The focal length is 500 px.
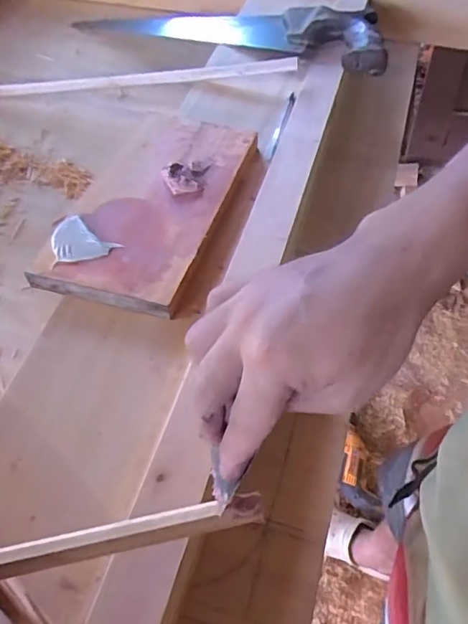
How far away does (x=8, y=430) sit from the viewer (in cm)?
41.9

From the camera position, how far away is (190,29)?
31.31 inches

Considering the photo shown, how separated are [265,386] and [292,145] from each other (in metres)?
0.43

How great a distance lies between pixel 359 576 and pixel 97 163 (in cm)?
105.2

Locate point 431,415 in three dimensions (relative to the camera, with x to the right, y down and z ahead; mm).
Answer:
(537, 282, 1349)

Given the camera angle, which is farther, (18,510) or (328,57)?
(328,57)

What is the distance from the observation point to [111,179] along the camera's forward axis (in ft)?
1.81

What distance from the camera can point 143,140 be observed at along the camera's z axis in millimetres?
592

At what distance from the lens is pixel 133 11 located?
935 millimetres

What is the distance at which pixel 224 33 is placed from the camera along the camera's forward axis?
2.477 ft

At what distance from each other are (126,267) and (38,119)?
412 millimetres

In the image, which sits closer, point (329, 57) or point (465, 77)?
point (329, 57)

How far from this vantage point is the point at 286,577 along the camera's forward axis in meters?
0.41

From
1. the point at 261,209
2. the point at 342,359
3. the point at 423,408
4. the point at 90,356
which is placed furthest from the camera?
the point at 423,408

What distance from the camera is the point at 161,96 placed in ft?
2.47

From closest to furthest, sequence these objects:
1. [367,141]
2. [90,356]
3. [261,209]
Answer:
[90,356] → [261,209] → [367,141]

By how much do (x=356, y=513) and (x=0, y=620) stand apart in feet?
3.58

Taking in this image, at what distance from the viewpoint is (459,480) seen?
13.59 inches

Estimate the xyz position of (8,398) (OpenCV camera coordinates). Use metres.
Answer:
(-0.195, 0.075, 0.432)

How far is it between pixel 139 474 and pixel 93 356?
12.0 cm

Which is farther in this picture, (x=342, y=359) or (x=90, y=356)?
(x=90, y=356)

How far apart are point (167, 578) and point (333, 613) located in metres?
0.95

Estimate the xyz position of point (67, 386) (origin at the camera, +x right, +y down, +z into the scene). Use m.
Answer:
(-0.148, 0.066, 0.443)
